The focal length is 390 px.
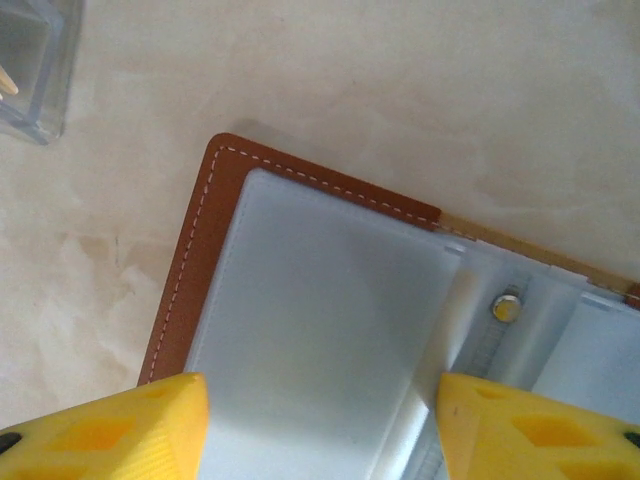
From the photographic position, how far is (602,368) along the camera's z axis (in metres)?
0.08

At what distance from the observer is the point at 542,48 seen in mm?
85

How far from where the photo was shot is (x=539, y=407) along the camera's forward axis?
72 millimetres

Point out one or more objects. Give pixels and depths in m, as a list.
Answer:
- open card holder (320, 290): 0.092 m

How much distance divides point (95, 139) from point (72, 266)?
3.8 centimetres

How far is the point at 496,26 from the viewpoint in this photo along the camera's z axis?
0.09m

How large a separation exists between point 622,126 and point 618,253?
0.03 m

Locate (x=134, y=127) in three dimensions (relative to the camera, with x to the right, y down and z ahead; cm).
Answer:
(-5.1, -3.2, 10.7)

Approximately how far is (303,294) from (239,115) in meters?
0.05

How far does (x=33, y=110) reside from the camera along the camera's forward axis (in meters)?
0.11

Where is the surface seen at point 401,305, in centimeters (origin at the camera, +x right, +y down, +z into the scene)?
(1.8, 1.4, 8.9)

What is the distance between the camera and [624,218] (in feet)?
0.28

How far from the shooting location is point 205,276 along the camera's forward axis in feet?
0.33

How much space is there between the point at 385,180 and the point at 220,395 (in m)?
0.07

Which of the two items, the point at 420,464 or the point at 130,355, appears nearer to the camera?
the point at 420,464

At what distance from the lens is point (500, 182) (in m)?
0.09
